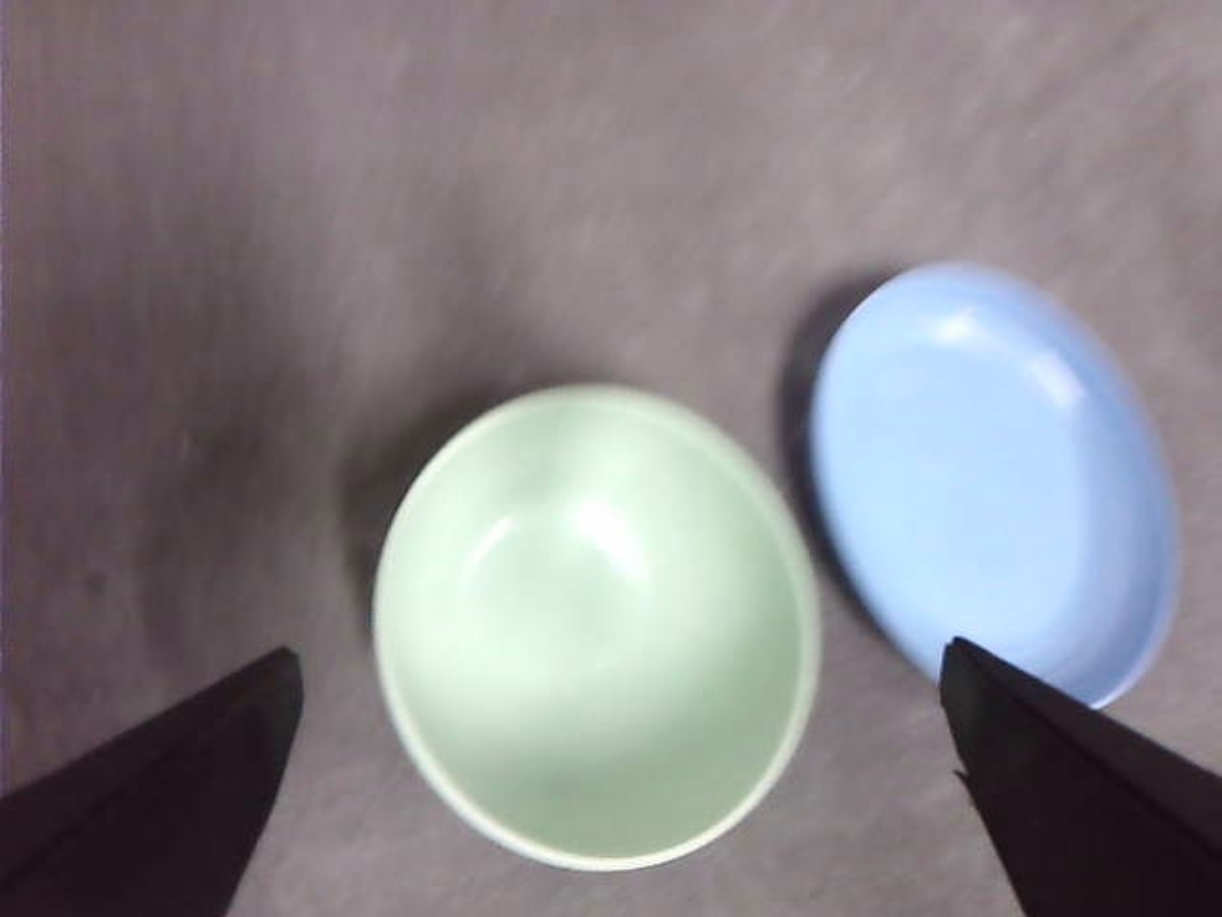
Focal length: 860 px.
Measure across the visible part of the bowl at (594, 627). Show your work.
Physical span ≈ 14.0 cm
Edges: (595, 384), (595, 870)
Span in pixels = 870 − 384 = 486 px
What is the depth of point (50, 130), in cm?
28.3
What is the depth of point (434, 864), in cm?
26.7
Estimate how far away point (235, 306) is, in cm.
29.0
